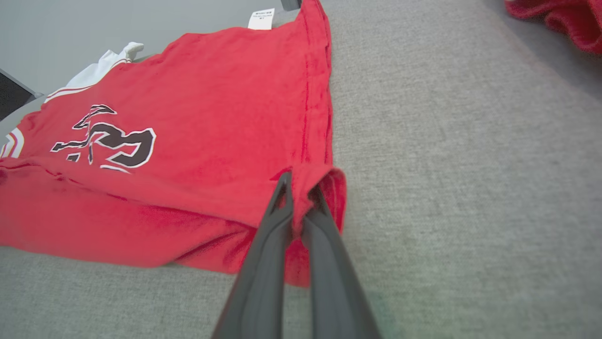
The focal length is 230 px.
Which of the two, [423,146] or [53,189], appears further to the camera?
[53,189]

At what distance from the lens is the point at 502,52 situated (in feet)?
0.47

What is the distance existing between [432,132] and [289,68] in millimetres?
117

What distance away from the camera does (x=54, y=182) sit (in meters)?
0.18

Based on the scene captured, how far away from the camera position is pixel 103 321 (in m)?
0.12

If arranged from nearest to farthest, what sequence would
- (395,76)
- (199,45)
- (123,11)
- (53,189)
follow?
(395,76) < (53,189) < (199,45) < (123,11)

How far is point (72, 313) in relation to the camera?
128 mm

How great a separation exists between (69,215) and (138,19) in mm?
612

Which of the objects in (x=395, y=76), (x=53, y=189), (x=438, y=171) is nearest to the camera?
(x=438, y=171)

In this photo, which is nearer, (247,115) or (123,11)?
(247,115)

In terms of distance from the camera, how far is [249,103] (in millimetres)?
175

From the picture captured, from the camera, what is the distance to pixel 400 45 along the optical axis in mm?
170

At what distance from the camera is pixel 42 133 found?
256 millimetres

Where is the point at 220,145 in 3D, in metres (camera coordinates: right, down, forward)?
(-0.056, -0.015, 0.161)

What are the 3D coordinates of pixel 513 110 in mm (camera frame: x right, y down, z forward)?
(114, -30, 119)

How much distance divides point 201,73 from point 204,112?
57 mm

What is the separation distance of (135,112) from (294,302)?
0.22m

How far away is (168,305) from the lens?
11.5cm

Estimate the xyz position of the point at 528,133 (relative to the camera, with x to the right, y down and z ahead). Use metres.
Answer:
(0.114, -0.016, 0.110)

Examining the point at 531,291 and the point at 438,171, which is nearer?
the point at 531,291

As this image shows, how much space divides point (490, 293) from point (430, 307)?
0.02m

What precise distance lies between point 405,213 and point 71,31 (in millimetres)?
907

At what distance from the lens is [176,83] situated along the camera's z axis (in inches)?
8.66
